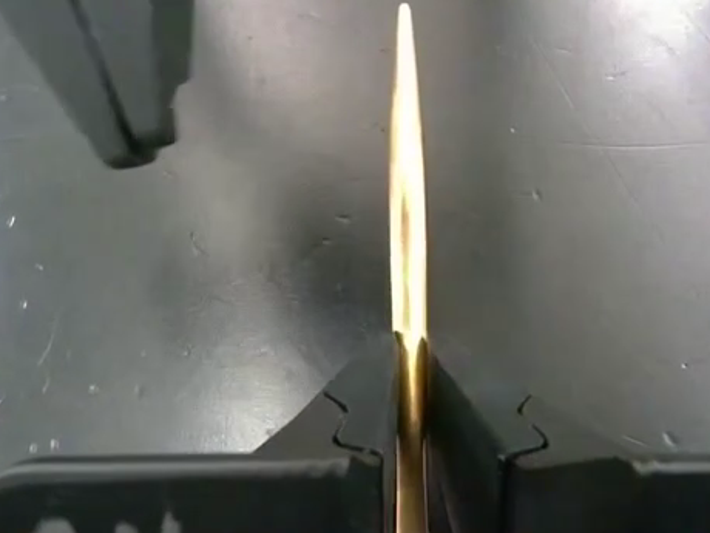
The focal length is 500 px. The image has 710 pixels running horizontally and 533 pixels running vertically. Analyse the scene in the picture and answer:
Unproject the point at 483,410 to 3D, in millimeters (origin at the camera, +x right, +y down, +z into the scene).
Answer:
(18, 20, 69)

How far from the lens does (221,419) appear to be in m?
0.11

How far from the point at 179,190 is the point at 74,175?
3.2cm

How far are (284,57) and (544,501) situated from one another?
143mm

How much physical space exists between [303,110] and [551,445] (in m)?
0.12

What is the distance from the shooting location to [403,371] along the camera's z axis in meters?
0.09

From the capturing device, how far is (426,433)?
0.10 meters

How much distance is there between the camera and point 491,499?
0.06 m

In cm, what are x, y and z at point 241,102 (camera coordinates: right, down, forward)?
(-3.4, -4.8, 14.8)

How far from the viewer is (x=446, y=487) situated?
0.08 m

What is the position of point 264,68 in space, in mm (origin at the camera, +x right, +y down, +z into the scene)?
(-28, -60, 153)

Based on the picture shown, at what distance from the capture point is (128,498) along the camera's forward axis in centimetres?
3.6

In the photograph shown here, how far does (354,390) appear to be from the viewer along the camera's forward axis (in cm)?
7.7

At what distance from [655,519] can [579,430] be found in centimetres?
2.9

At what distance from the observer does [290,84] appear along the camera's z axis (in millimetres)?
150

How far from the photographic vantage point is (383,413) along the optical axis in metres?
0.07

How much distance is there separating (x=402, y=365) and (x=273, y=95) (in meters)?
0.10
